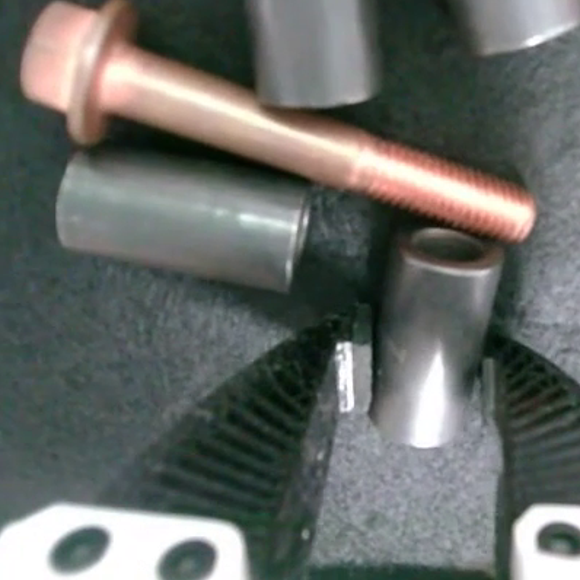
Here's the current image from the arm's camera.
Edge to edge, the short dark grey metal sleeve spans 2 cm.
Measured end to end, the short dark grey metal sleeve is approximately 4 cm.
The depth of the copper-coloured flanged bolt is 12 cm.
